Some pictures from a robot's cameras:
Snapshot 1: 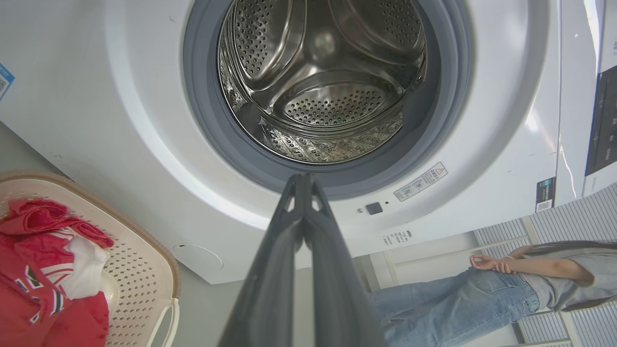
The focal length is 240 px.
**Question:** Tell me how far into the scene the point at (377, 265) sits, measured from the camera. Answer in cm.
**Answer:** 201.7 cm

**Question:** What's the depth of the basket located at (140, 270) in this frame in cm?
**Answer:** 40.1 cm

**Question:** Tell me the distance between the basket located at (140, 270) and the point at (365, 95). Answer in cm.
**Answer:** 65.5 cm

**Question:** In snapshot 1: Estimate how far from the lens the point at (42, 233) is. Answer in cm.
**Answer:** 32.0 cm

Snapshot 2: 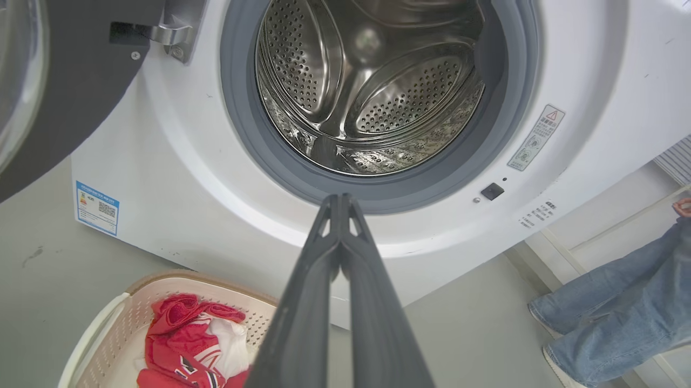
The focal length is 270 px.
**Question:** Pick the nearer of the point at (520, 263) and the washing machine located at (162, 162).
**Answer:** The washing machine located at (162, 162)

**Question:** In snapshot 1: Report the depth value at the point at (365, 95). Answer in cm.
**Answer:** 67.8 cm

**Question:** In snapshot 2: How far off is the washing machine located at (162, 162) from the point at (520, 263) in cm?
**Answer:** 178.6 cm

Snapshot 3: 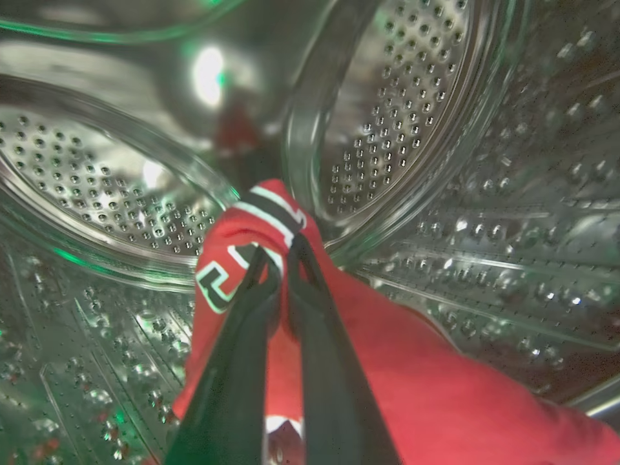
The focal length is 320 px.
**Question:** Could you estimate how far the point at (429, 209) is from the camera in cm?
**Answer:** 38.6 cm

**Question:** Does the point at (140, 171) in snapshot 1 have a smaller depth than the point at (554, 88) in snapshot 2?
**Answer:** No

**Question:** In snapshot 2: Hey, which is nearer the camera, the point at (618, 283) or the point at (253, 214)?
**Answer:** The point at (253, 214)

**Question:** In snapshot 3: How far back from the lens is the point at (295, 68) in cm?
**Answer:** 28.6 cm

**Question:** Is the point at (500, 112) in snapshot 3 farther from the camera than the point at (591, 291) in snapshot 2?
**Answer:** No

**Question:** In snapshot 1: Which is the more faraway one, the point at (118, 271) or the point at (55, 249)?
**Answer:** The point at (118, 271)

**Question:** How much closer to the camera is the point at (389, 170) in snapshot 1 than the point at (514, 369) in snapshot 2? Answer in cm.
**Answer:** 54.6 cm

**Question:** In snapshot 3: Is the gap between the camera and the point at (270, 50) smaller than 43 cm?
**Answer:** Yes

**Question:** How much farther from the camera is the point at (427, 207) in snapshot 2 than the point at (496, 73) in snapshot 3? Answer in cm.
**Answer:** 7.0 cm

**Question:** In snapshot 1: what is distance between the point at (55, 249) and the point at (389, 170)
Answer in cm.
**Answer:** 50.3 cm

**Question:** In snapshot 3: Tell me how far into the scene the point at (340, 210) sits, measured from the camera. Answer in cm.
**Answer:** 41.2 cm

